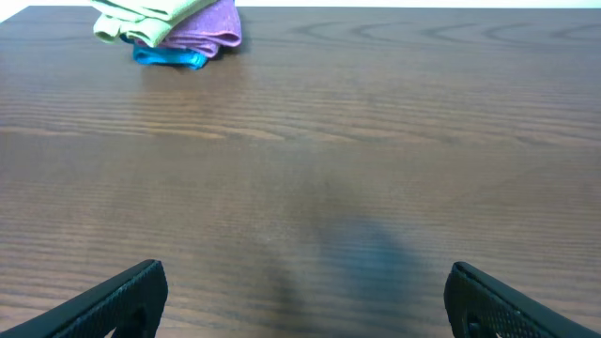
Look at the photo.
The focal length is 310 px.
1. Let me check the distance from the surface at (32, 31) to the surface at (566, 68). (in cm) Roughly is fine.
80 cm
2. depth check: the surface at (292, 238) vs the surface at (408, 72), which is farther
the surface at (408, 72)
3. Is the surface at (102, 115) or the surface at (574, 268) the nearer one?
the surface at (574, 268)
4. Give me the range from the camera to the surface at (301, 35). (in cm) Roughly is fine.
47 cm
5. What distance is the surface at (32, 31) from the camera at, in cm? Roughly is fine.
49 cm
